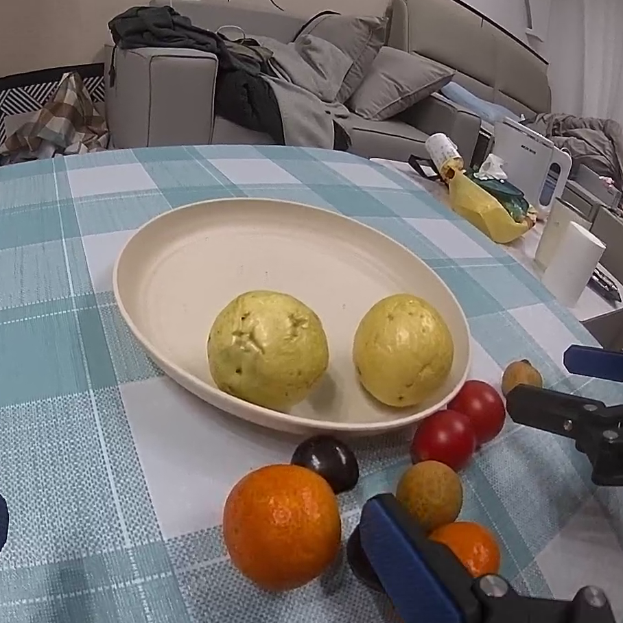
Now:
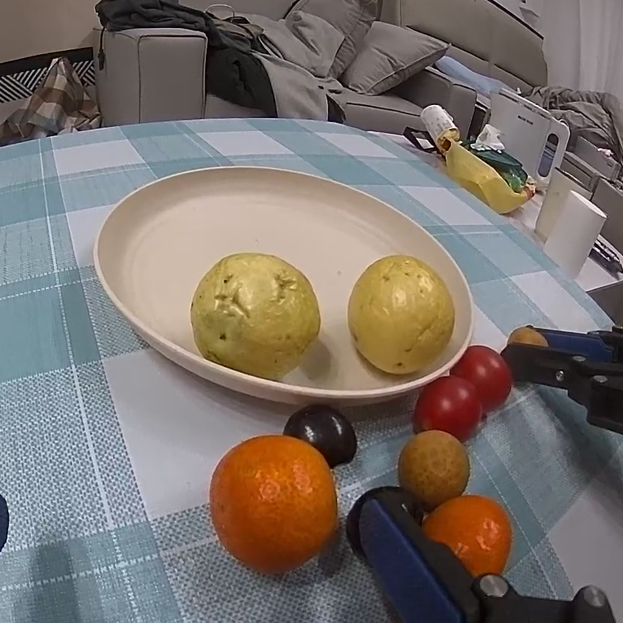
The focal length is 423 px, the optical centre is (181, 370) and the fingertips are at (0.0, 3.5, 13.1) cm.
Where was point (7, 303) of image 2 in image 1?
[24, 325]
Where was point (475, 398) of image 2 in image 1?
[470, 430]
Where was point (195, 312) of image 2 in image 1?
[212, 346]
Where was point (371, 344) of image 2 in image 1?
[374, 379]
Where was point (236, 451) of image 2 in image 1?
[249, 479]
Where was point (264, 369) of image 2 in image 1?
[275, 401]
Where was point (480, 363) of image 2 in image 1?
[476, 397]
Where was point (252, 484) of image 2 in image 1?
[265, 509]
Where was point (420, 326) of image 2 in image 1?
[421, 363]
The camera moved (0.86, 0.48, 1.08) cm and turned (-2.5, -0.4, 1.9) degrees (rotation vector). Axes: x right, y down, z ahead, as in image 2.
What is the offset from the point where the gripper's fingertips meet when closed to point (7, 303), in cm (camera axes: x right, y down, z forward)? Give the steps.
Same point in image 1: (24, 325)
Lens distortion: too large to triangulate
Estimated depth ≈ 23.8 cm
Right of the camera ≈ -10.6 cm
Down from the camera ≈ -4.1 cm
From the fingertips = (right, down, depth) - fingertips = (-10.6, -4.1, 23.8) - (0.0, 3.5, 13.1) = (-10.6, -7.6, 10.7) cm
Between the fingers? no
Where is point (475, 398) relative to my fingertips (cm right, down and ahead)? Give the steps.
Same point in image 1: (470, 430)
Lens distortion: too large to triangulate
Estimated depth ≈ 15.8 cm
Right of the camera ≈ 13.3 cm
Down from the camera ≈ 1.3 cm
From the fingertips = (right, down, depth) - fingertips = (13.3, 1.3, 15.8) - (0.0, 3.5, 13.1) = (13.3, -2.2, 2.7) cm
Between the fingers? no
